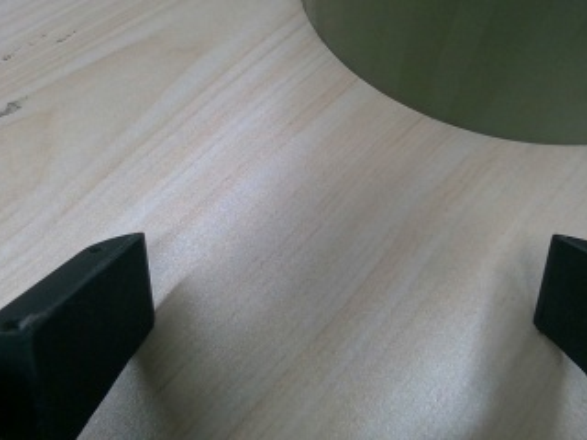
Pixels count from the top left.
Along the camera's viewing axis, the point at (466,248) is 10.5 cm out.
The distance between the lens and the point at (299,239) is 10.8 cm.
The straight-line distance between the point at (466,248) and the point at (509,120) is 4.1 cm.
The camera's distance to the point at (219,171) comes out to 11.8 cm.
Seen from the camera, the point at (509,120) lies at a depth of 11.4 cm.
